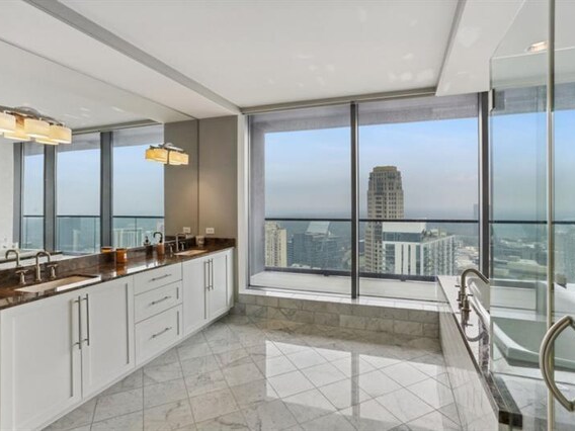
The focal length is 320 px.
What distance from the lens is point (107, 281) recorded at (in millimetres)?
2394

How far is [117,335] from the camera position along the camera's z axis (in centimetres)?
248

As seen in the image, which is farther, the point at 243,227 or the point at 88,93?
the point at 243,227

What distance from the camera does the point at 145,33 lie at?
92.8 inches

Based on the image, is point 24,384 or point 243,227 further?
point 243,227

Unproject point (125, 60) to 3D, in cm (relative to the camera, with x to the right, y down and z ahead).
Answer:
(-129, -124, 255)

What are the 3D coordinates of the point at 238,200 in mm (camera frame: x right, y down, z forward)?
(-641, -193, 4179)

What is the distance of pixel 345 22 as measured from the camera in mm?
2216

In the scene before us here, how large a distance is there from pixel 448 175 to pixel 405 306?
5.23 ft

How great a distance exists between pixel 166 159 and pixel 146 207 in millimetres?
611

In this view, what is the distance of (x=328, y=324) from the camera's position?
12.3ft

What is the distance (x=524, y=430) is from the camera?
117 centimetres

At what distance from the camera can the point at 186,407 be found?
2240 millimetres

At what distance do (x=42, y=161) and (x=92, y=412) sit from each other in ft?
6.30

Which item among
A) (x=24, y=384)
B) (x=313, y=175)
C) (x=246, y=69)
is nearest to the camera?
(x=24, y=384)

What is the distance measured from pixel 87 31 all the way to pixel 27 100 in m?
0.82

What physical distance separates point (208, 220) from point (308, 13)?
2901 millimetres

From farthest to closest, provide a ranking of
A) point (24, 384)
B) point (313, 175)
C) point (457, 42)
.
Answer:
point (313, 175)
point (457, 42)
point (24, 384)

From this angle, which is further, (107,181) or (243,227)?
(243,227)

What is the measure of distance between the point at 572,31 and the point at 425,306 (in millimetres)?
3014

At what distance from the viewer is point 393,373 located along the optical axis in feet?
8.73

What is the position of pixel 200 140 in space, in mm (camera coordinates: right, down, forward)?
(-1176, -1029, 4349)

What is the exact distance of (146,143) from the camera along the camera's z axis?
3711 mm
